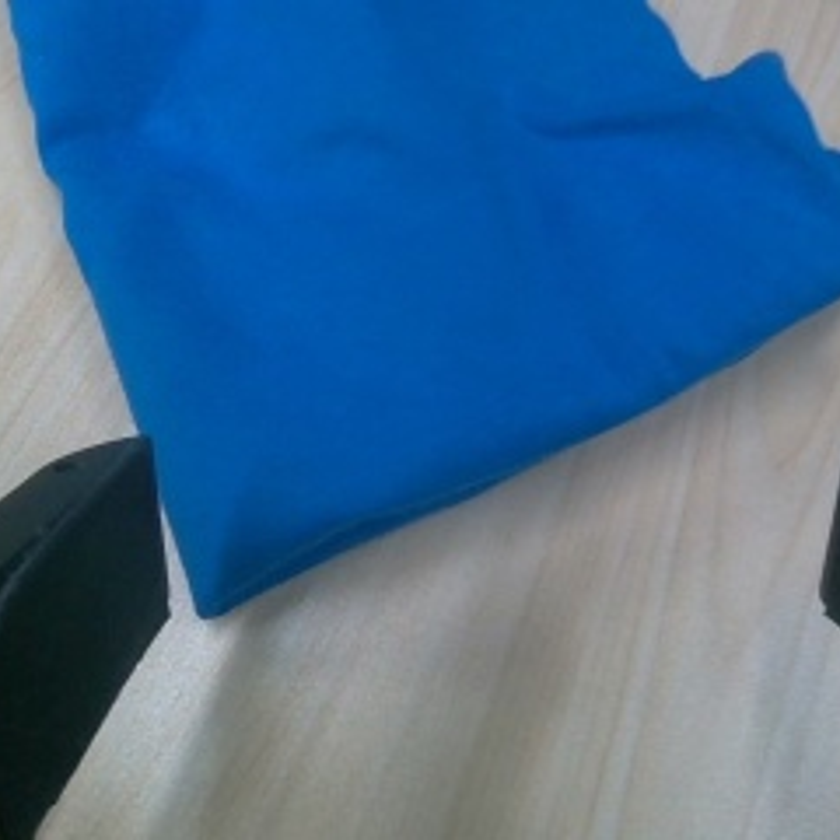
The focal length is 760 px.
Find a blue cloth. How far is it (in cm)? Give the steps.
Pixel: (439, 225)
Edges: (100, 313), (784, 77)
Apparent span = sqrt((784 - 100)**2 + (313 - 77)**2) = 724 px
Physical span ~ 14.3 cm
Distance from the camera = focal length * physical span / apparent span = 760 * 14.3 / 724 = 15.0 cm
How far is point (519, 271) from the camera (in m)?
0.142
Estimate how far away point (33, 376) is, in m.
0.147
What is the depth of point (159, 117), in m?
0.166
